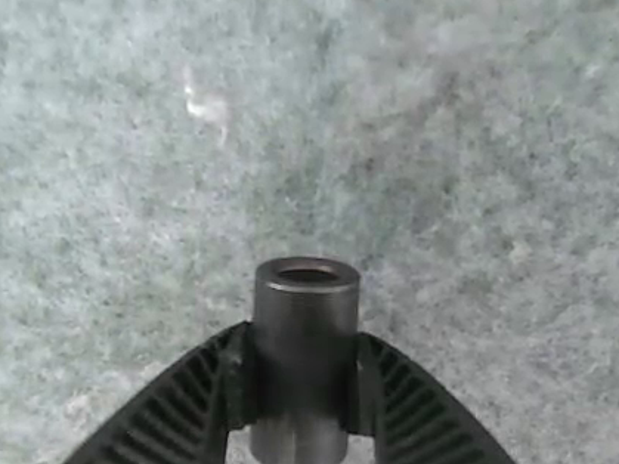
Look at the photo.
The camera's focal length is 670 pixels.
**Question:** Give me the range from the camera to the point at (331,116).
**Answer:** From the lens, the point at (331,116) is about 13.2 cm away.

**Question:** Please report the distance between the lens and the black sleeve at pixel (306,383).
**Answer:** The depth of the black sleeve at pixel (306,383) is 11.6 cm.

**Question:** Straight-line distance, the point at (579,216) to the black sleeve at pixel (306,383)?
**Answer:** As the crow flies, the point at (579,216) to the black sleeve at pixel (306,383) is 6.4 cm.

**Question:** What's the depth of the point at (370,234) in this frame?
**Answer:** The distance between the lens and the point at (370,234) is 13.6 cm.

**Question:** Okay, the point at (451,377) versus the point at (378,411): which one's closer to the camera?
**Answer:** Looking at the point at (451,377) and the point at (378,411), the camera sits closer to the point at (378,411).

